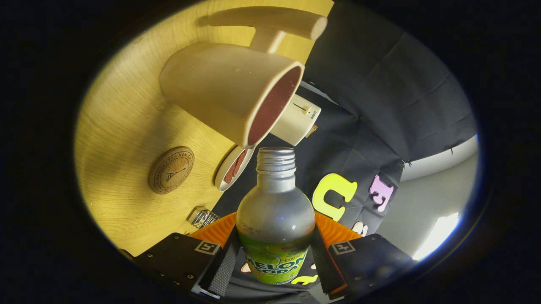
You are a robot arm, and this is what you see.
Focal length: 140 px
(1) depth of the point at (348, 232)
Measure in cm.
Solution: 8.5
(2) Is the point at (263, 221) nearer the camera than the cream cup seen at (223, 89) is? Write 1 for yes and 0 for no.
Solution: 0
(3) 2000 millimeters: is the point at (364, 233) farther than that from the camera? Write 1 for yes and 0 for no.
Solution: 0
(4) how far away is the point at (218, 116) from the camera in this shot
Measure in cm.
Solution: 7.6
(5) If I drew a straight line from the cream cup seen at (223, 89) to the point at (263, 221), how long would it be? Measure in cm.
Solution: 9.7
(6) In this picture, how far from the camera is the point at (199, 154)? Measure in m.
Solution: 0.225
